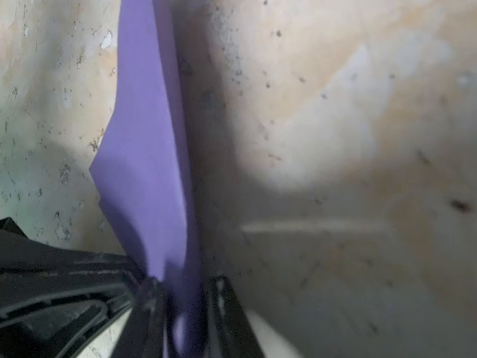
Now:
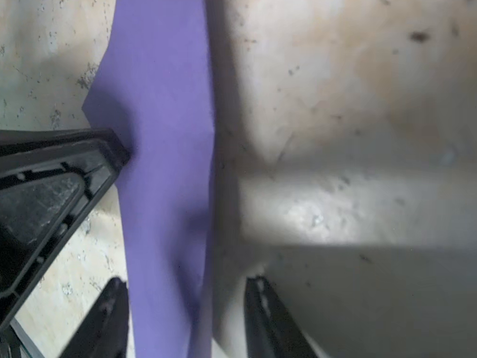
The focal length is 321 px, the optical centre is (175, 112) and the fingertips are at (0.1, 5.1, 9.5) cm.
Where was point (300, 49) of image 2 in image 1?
[329, 180]
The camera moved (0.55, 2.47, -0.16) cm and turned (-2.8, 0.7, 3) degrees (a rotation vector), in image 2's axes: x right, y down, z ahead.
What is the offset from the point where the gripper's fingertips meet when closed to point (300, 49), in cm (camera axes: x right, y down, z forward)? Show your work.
Same point in image 1: (329, 180)
Lens distortion: small, but non-square pixels can throw off triangulation
Depth ~ 8.1 cm
Right of the camera = (x - centre x) * depth / focal length = (300 - 175) * 8.1 / 321 = 3.2 cm
Down from the camera = (y - centre y) * depth / focal length = (49 - 112) * 8.1 / 321 = -1.6 cm
Offset = (right, down, depth) - fingertips = (3.2, -1.6, 8.1) - (0.1, 5.1, 9.5) = (3.1, -6.7, -1.4) cm
Would the fingertips close on that exact spot? no
